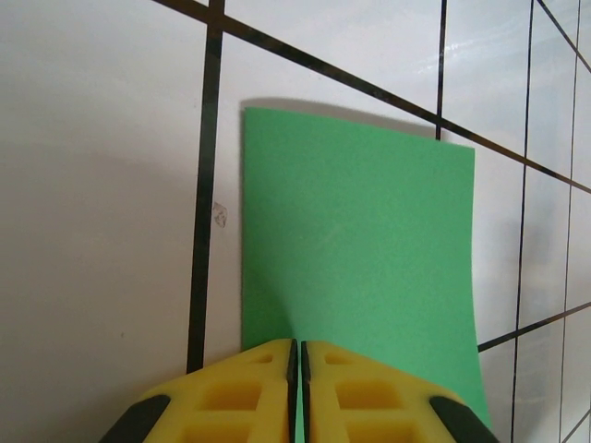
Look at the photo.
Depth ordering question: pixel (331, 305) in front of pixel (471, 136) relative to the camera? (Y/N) Y
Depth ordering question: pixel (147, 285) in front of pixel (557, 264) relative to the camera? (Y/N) Y
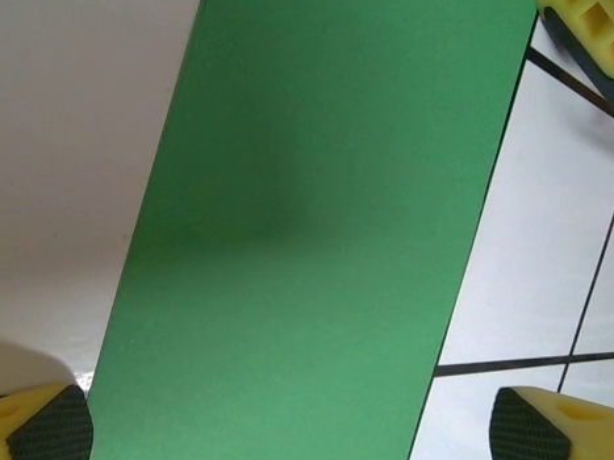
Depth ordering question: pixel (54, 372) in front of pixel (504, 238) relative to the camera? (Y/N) Y
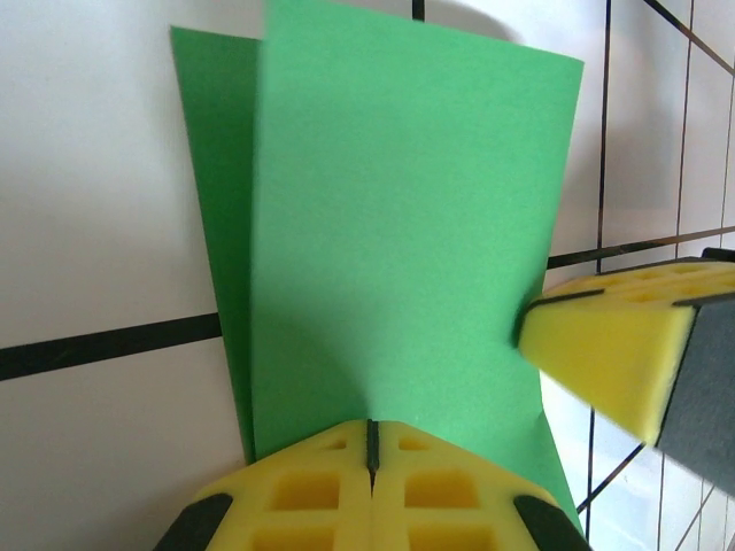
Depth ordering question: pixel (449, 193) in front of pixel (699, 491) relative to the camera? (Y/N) Y
